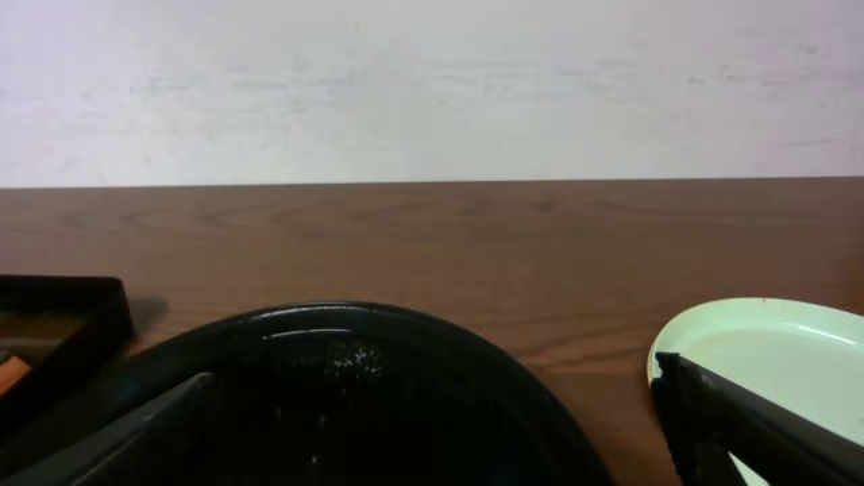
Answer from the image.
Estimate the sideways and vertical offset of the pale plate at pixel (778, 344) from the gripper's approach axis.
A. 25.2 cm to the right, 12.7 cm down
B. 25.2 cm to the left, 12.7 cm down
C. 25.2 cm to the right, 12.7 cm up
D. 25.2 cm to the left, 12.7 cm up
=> A
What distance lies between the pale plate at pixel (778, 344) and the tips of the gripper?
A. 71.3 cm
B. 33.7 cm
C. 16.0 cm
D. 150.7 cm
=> B
